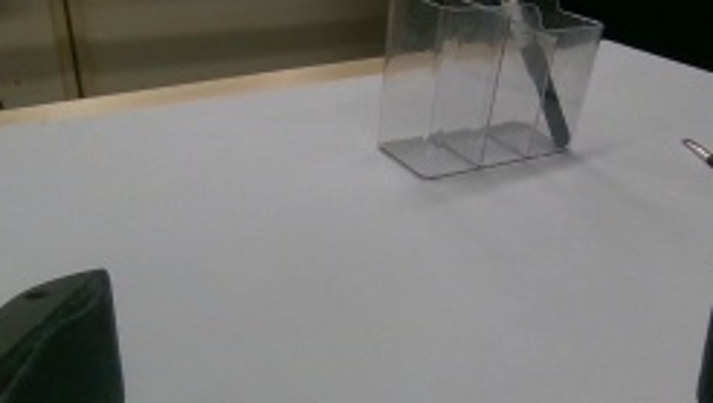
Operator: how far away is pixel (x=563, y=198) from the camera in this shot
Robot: 374 millimeters.
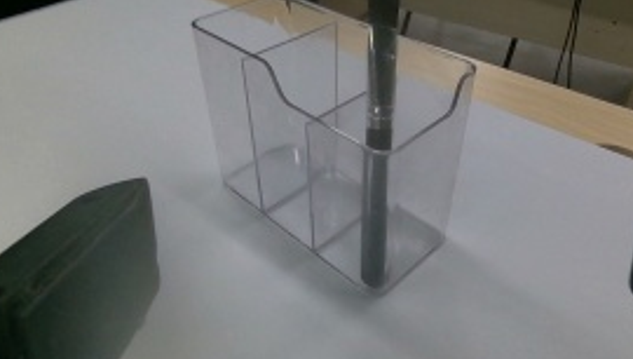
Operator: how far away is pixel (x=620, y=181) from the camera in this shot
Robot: 296 millimeters.
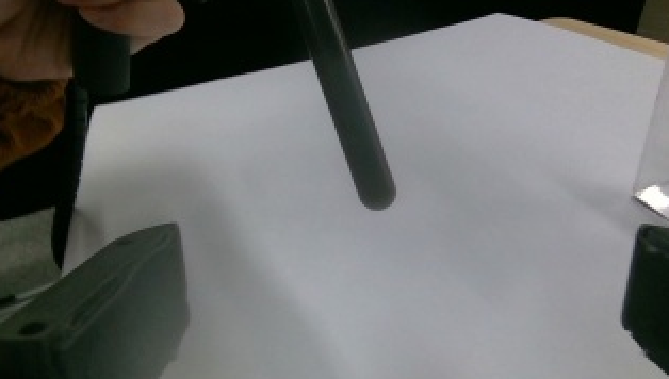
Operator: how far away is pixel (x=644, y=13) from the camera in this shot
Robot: 1442 millimeters.
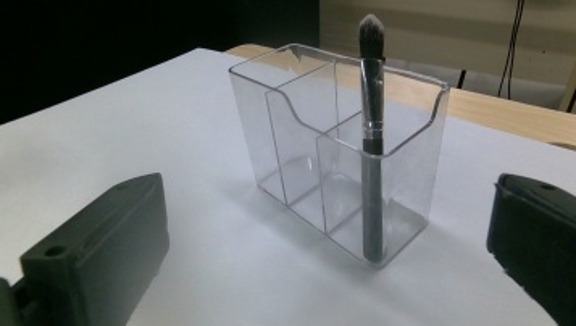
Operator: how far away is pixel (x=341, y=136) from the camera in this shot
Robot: 202 millimeters.
